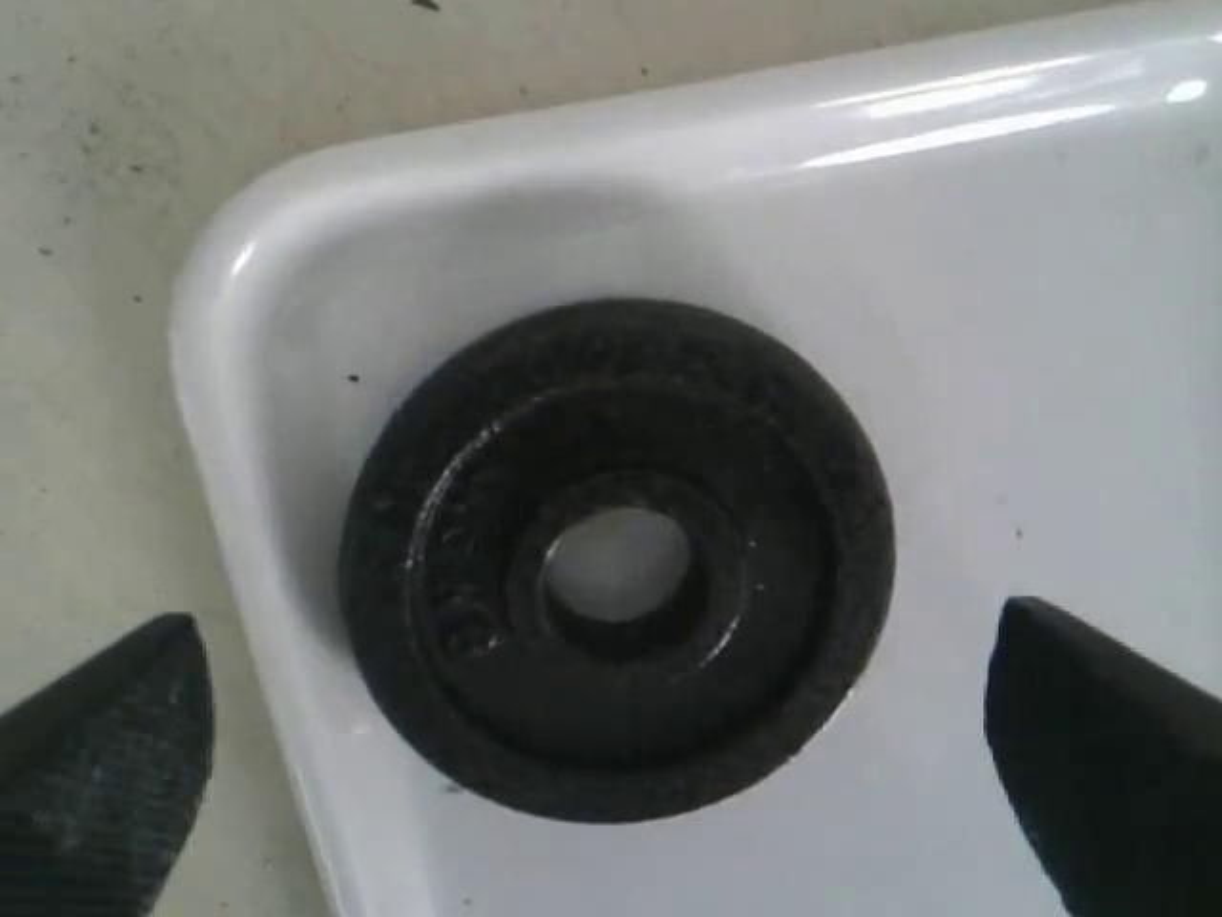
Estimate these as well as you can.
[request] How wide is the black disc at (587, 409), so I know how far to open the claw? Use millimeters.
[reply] 90 mm wide.
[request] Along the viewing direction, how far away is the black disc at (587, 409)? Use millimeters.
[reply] Its depth is about 147 mm.
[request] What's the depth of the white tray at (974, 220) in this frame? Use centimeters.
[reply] Approximately 16.1 cm.
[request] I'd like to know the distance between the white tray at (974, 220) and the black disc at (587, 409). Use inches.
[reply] The distance is about 2.9 in.
